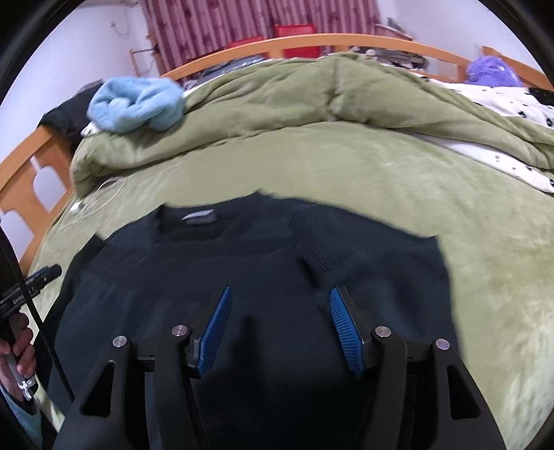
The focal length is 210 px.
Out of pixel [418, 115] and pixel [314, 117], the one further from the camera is pixel [314, 117].
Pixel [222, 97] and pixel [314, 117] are 27.8 cm apart.
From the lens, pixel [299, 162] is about 33.5 cm away.
